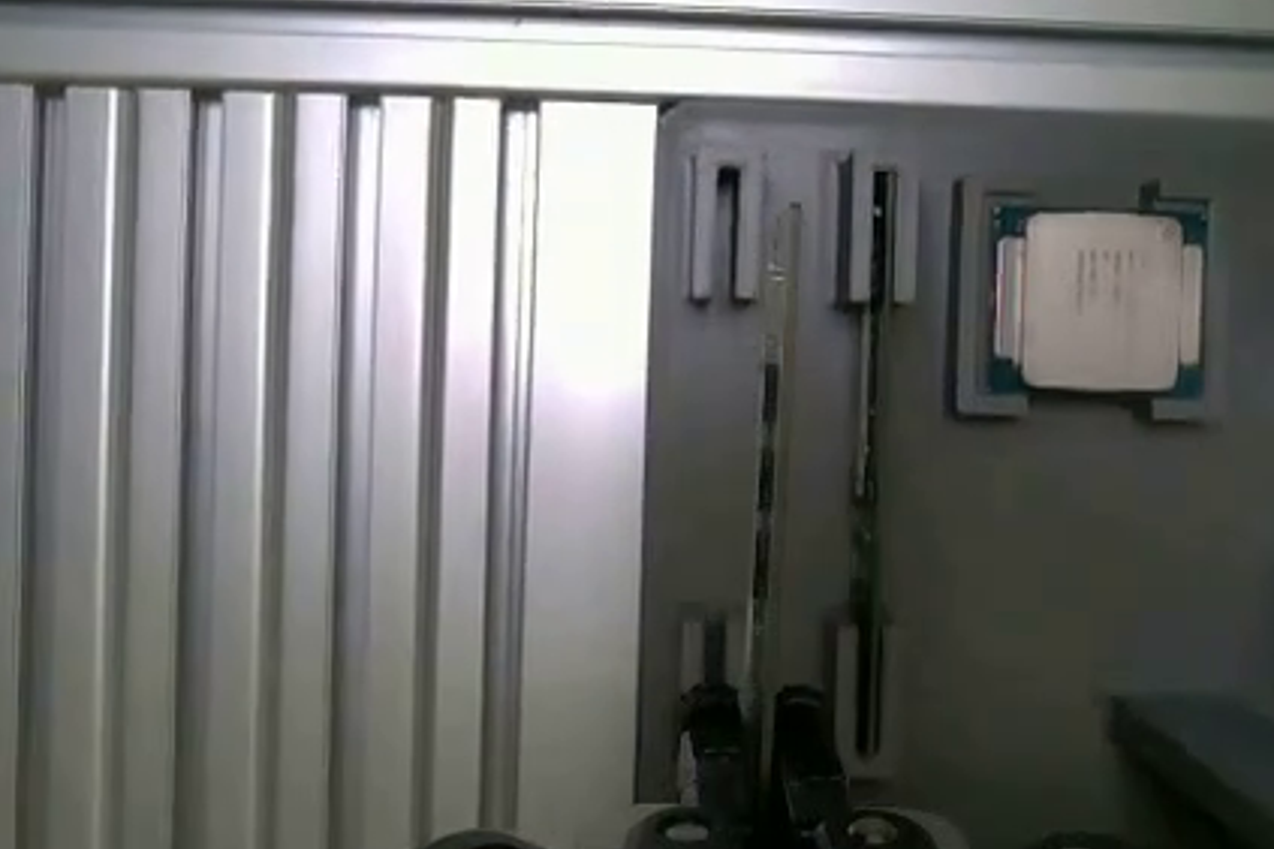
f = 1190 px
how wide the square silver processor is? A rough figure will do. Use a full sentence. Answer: The square silver processor has a width of 5 cm.
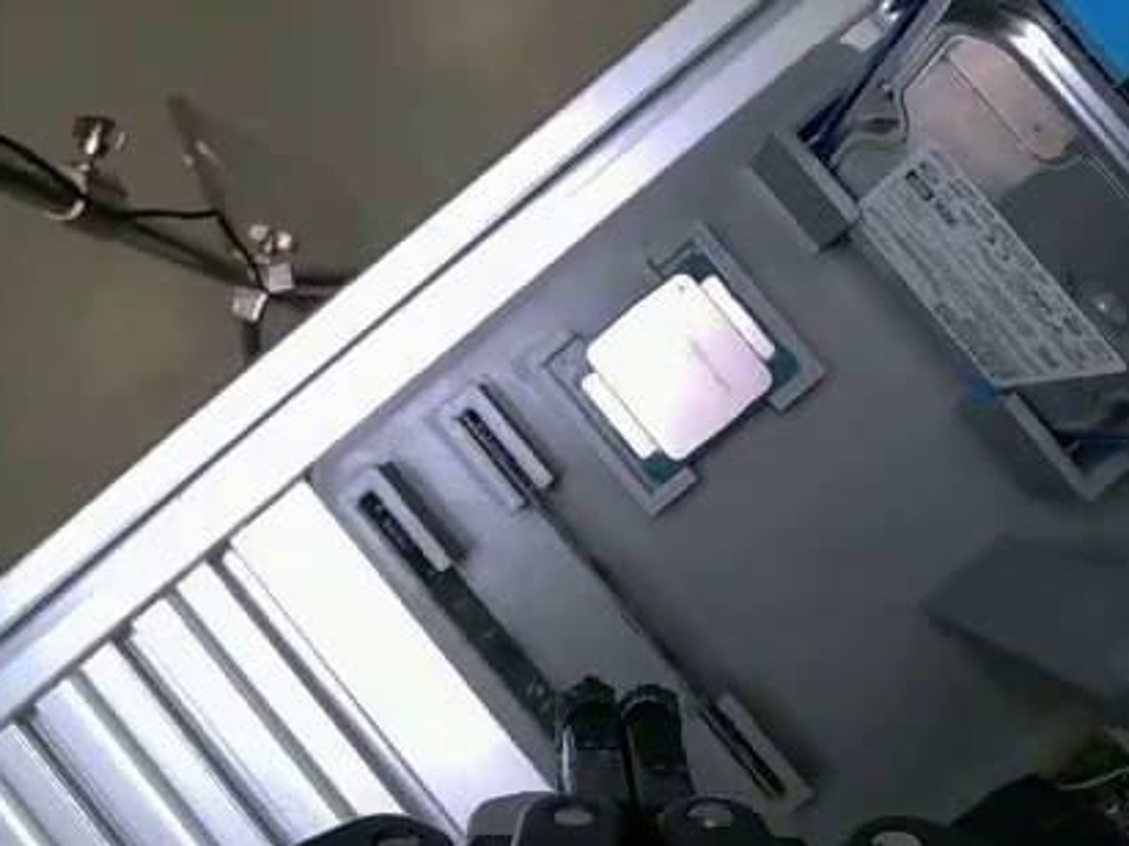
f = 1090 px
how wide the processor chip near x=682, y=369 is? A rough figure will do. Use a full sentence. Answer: The processor chip near x=682, y=369 has a width of 5 cm.
